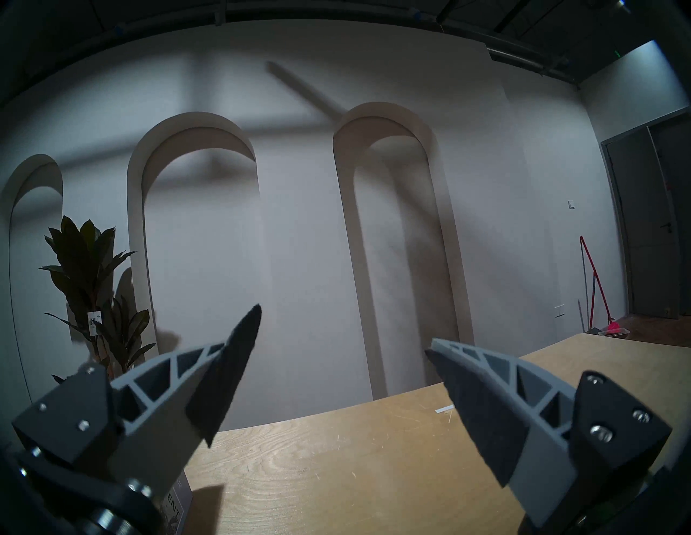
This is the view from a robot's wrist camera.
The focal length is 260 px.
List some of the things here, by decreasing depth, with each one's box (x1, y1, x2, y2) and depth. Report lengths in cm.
1. white paper strip: [87, 311, 102, 337], 117.3 cm
2. green potted plant: [39, 216, 155, 379], 112.3 cm

